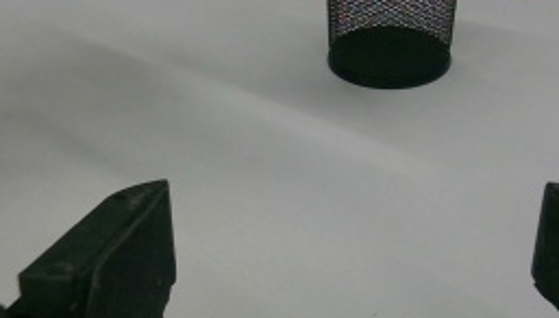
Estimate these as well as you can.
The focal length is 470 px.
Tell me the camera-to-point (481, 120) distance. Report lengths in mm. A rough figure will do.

That's 258 millimetres.

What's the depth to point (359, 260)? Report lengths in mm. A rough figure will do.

It's about 190 millimetres away.

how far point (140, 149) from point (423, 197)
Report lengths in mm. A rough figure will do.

Approximately 154 millimetres.

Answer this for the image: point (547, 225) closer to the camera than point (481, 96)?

Yes

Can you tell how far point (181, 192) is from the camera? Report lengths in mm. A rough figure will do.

Approximately 235 millimetres.

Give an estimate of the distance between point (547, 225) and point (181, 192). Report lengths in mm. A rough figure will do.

Looks like 177 millimetres.

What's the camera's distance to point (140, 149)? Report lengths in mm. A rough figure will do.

Estimated at 267 millimetres.

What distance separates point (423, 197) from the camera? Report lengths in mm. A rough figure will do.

Around 216 millimetres.

